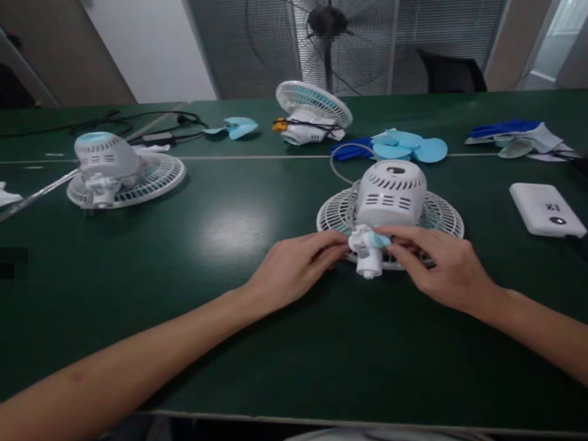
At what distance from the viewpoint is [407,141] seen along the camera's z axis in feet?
2.237

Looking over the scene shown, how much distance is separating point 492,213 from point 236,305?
44.3 centimetres

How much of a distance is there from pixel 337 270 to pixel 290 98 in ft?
1.924

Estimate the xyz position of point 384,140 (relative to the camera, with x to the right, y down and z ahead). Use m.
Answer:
(0.218, -0.254, 0.698)

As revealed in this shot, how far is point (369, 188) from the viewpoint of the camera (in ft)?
1.256

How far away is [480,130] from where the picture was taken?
71.3 cm

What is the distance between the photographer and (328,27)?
130.1 cm

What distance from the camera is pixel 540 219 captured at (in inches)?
17.28

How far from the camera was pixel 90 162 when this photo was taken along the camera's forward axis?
0.578 m

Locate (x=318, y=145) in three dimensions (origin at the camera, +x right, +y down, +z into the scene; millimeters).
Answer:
(68, -262, 793)

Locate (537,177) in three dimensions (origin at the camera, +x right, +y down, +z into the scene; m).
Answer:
(0.493, -0.112, 0.574)

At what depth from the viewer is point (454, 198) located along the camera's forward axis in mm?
541

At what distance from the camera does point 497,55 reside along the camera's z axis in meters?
2.396

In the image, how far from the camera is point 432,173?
0.627m
